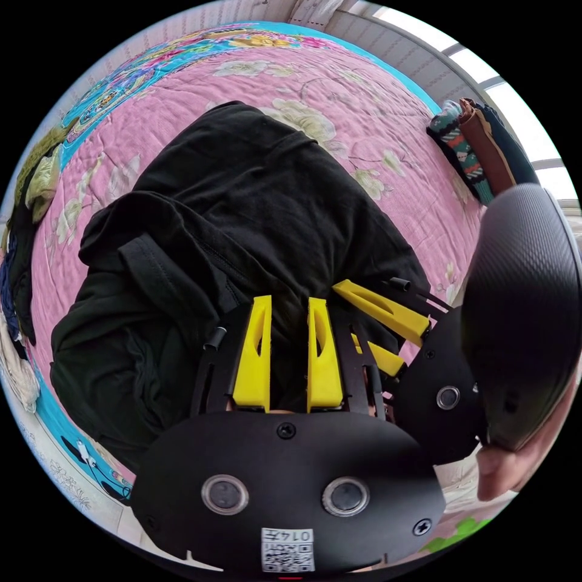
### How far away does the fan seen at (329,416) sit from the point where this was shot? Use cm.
not visible

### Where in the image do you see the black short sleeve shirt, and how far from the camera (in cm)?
(254,200), 17.9 cm

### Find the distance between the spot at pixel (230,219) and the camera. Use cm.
17.7

